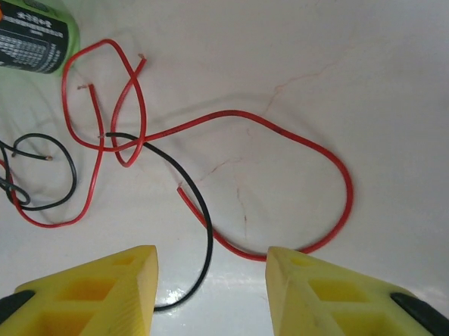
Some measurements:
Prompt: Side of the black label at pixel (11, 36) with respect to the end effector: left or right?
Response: left

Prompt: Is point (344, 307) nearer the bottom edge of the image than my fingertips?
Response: yes

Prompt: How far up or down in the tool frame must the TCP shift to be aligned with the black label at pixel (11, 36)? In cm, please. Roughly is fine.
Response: 6 up

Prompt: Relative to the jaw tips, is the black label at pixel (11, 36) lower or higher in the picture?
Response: higher

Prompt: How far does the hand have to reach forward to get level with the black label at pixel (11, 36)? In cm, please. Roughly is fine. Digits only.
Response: 13

